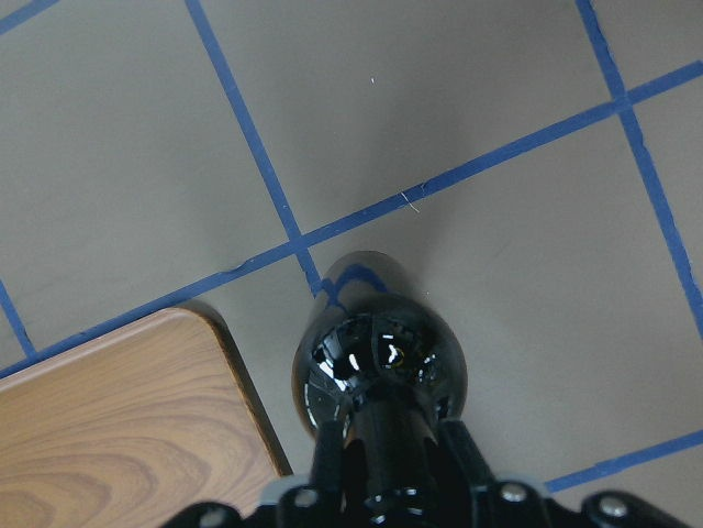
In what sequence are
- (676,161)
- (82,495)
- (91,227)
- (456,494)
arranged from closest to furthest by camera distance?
(456,494)
(676,161)
(91,227)
(82,495)

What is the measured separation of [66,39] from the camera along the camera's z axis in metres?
0.38

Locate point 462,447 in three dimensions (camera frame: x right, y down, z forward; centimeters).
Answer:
(2.7, 4.9, 13.3)

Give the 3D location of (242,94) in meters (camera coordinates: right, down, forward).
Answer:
(-0.084, -0.121, 0.369)

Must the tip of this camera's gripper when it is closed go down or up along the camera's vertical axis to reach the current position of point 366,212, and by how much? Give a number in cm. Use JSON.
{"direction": "up", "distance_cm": 9.5}

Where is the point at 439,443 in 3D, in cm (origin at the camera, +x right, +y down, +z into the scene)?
(2.3, 5.1, 14.1)

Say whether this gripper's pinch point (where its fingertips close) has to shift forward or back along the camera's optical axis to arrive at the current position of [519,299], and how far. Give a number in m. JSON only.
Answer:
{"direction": "forward", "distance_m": 0.206}

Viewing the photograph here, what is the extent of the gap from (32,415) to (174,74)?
302mm

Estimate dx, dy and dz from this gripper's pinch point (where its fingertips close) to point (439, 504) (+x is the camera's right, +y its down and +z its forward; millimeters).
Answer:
(8, -4, -43)

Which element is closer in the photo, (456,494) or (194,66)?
(456,494)

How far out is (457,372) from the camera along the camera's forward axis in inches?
7.85

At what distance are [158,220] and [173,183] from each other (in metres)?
0.03

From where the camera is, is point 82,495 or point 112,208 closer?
point 112,208

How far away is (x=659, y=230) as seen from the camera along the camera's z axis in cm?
34.8

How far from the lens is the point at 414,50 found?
0.35m

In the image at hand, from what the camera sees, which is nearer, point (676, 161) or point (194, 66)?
point (676, 161)

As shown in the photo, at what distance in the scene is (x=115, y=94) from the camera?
37.9 centimetres

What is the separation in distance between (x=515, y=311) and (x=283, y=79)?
0.24m

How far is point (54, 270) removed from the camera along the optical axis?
0.40 m

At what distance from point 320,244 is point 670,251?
0.805ft

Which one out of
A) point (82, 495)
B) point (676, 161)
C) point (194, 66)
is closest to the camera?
point (676, 161)

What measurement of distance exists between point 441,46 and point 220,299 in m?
0.24

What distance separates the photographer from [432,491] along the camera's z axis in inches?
4.64

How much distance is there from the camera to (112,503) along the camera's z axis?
422 millimetres

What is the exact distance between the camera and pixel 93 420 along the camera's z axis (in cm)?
41.4

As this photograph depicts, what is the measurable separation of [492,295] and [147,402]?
0.28 meters

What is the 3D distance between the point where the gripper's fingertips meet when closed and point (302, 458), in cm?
26.3
